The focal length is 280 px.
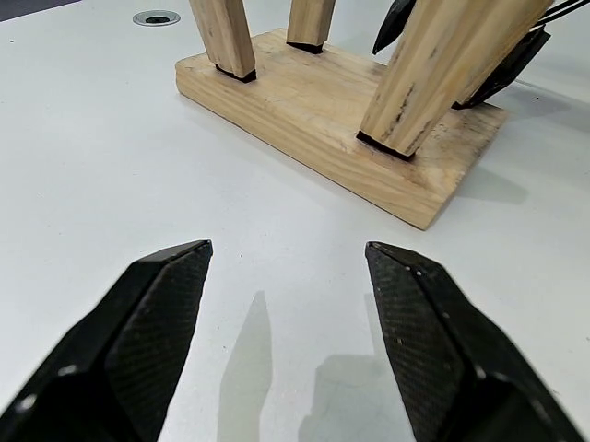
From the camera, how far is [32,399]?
9.6cm
